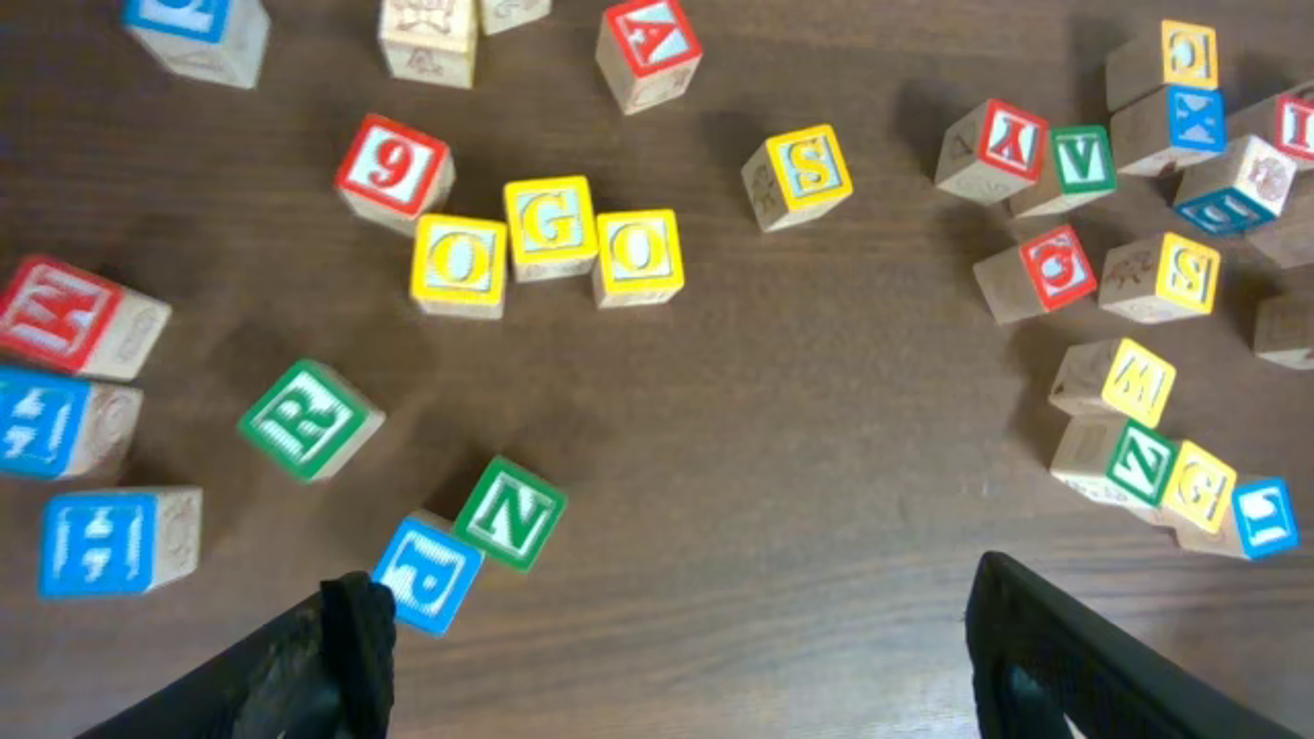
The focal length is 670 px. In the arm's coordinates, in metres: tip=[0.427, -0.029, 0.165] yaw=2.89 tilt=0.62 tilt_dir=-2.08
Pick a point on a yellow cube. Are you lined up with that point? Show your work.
Yellow cube: pixel (458, 267)
Going straight down, the gripper lands at: (575, 513)
Gap right in the picture ≈ -0.045 m
Gap up in the picture ≈ 0.088 m
Picture right, in the arm's axes = (cos(yaw), sin(yaw)) = (cos(2.89), sin(2.89)) = (-0.969, 0.249)
Picture up, in the arm's axes = (-sin(yaw), cos(yaw)) = (-0.249, -0.969)
Move = gap right × picture right + gap up × picture up = -0.045 × (-0.969, 0.249) + 0.088 × (-0.249, -0.969) = (0.022, -0.096) m
Target = tip + move = (0.427, -0.029) + (0.022, -0.096) = (0.449, -0.125) m
Distance to move = √(0.022² + (-0.096)²) = 0.098 m
Lined up (within 0.02 m)? 0.098 ≥ 0.02, so no
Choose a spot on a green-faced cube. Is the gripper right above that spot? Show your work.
Green-faced cube: pixel (313, 419)
Going straight down, the gripper lands at: (575, 513)
Gap right in the picture ≈ -0.089 m
Gap up in the picture ≈ 0.033 m
Picture right, in the arm's axes = (cos(yaw), sin(yaw)) = (cos(2.89), sin(2.89)) = (-0.969, 0.249)
Picture up, in the arm's axes = (-sin(yaw), cos(yaw)) = (-0.249, -0.969)
Move = gap right × picture right + gap up × picture up = -0.089 × (-0.969, 0.249) + 0.033 × (-0.249, -0.969) = (0.078, -0.054) m
Target = tip + move = (0.427, -0.029) + (0.078, -0.054) = (0.505, -0.083) m
Distance to move = √(0.078² + (-0.054)²) = 0.095 m
Lined up (within 0.02 m)? 0.095 ≥ 0.02, so no
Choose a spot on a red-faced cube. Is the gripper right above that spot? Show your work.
Red-faced cube: pixel (79, 325)
Going straight down, the gripper lands at: (575, 513)
Gap right in the picture ≈ -0.161 m
Gap up in the picture ≈ 0.061 m
Picture right, in the arm's axes = (cos(yaw), sin(yaw)) = (cos(2.89), sin(2.89)) = (-0.969, 0.249)
Picture up, in the arm's axes = (-sin(yaw), cos(yaw)) = (-0.249, -0.969)
Move = gap right × picture right + gap up × picture up = -0.161 × (-0.969, 0.249) + 0.061 × (-0.249, -0.969) = (0.141, -0.099) m
Target = tip + move = (0.427, -0.029) + (0.141, -0.099) = (0.568, -0.128) m
Distance to move = √(0.141² + (-0.099)²) = 0.172 m
Lined up (within 0.02 m)? 0.172 ≥ 0.02, so no
